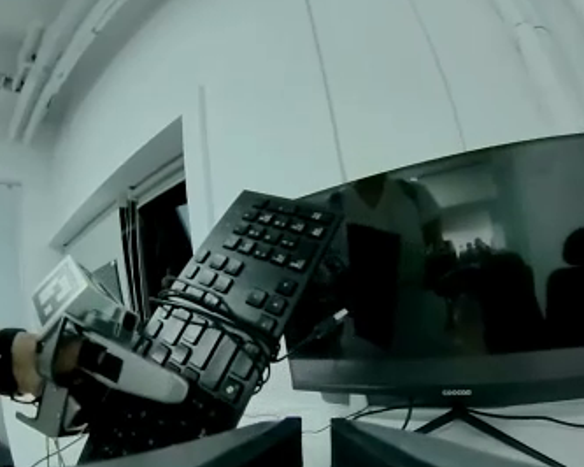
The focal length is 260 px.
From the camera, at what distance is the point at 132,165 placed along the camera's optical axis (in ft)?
4.33

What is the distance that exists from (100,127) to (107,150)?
10.77 inches

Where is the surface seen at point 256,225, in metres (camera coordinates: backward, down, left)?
(-0.272, -0.008, 0.036)

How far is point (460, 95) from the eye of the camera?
55.8cm

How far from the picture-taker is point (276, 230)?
0.26 metres

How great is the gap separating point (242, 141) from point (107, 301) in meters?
0.74

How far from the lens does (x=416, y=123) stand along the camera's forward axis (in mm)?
608

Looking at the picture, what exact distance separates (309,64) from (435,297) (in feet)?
2.51

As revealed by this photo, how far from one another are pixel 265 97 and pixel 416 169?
63.3cm

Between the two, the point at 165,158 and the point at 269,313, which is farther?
the point at 165,158

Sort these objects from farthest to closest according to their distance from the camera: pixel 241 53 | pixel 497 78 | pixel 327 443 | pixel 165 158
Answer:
1. pixel 165 158
2. pixel 241 53
3. pixel 497 78
4. pixel 327 443

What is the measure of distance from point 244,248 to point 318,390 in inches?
13.84

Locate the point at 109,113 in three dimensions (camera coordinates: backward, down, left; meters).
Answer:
(-1.471, -0.784, 1.126)

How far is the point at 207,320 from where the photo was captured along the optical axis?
216 mm

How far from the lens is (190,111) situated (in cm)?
101.8

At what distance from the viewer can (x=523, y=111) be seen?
1.577 feet

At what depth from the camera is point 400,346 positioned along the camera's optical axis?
14.65 inches

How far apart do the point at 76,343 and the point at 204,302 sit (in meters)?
0.12

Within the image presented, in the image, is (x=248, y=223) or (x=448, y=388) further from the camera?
(x=448, y=388)

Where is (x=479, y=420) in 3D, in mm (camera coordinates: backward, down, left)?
(-320, 315, -330)

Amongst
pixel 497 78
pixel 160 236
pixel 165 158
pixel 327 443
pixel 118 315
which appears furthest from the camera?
pixel 160 236

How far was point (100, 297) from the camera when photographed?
0.726 feet

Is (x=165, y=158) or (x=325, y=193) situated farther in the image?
(x=165, y=158)
